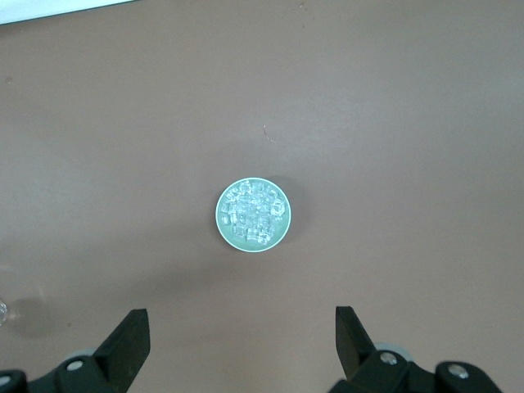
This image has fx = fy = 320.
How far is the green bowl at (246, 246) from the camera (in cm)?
57.3
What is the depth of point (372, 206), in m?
0.620
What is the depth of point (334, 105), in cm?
60.5
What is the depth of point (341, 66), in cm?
59.9
